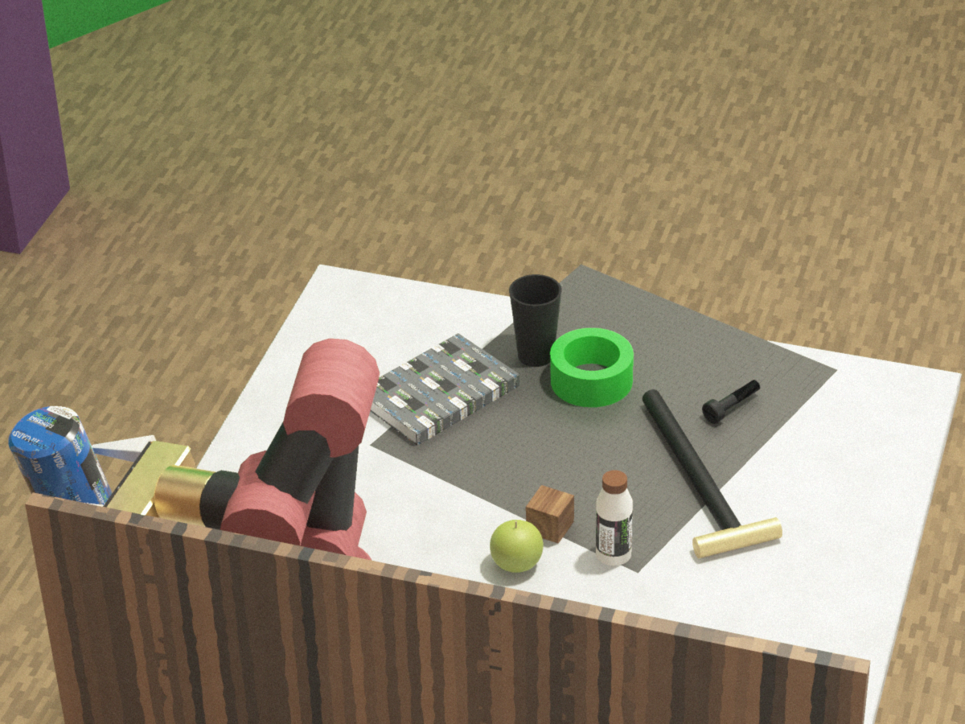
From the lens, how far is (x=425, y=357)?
11.104 feet

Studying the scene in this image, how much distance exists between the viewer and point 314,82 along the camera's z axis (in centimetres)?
555.9

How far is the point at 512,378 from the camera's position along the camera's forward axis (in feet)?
10.981

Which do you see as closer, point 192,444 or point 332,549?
point 332,549

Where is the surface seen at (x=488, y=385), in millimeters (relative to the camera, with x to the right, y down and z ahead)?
(8, 32, 3334)

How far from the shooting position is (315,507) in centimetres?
292.8

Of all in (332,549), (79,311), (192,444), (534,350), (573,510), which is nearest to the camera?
(332,549)

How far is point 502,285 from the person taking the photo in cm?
495.4

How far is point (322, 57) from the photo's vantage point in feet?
18.506

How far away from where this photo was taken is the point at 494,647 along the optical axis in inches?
105.83

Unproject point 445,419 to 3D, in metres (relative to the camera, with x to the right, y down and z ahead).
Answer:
(-0.048, 0.076, 3.288)

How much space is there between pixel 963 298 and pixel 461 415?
6.118ft

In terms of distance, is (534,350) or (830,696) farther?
(534,350)

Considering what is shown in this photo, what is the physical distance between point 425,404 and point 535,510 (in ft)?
0.915

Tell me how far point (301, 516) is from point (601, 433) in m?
0.573

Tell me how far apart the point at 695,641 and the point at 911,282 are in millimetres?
2465

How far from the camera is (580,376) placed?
3302mm
